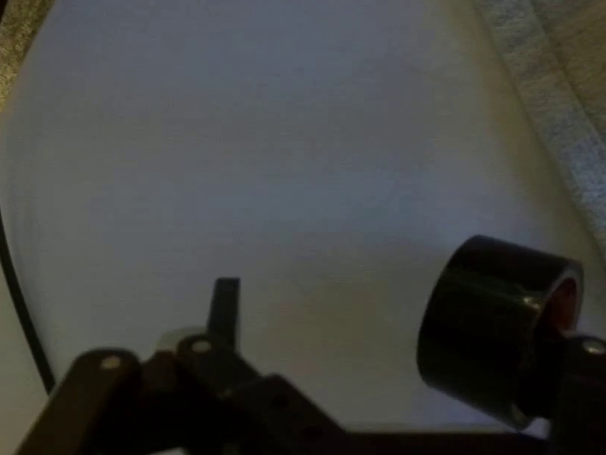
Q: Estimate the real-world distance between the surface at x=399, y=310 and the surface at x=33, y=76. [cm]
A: 22.9 cm
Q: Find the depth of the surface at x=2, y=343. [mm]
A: 320 mm
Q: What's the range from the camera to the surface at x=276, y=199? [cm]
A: 22.1 cm
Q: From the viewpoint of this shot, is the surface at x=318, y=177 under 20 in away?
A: Yes
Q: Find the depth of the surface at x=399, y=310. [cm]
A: 20.0 cm
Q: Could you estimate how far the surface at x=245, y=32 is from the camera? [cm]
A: 22.1 cm
